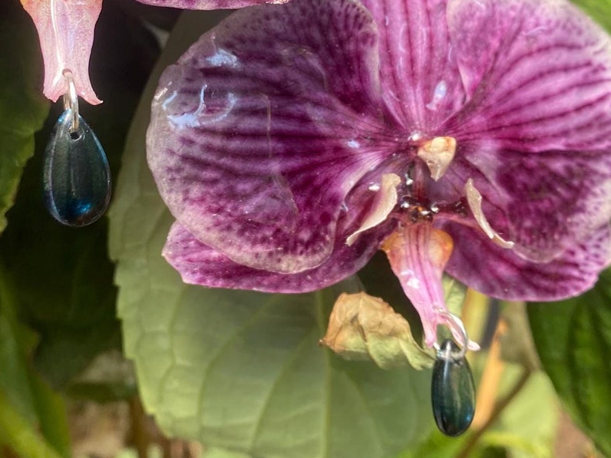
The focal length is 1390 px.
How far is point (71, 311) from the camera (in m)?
0.21
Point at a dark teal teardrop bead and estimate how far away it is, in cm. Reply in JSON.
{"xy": [76, 172], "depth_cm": 14.4}
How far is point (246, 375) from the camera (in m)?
0.20
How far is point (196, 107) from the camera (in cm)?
16.2
